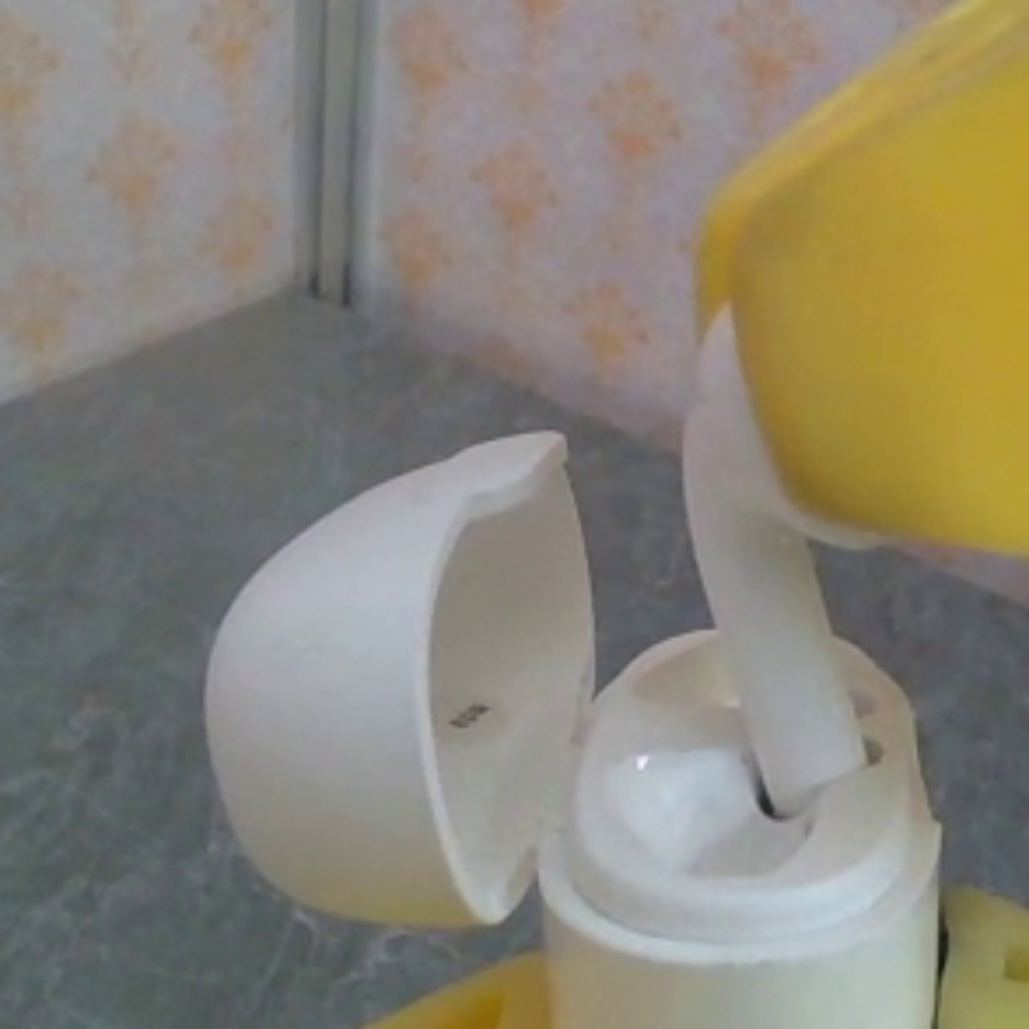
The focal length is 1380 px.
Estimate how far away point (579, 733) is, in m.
0.077
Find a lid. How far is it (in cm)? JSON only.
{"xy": [404, 663], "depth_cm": 6.2}
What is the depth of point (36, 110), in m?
0.672
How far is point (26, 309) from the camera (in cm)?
71.1
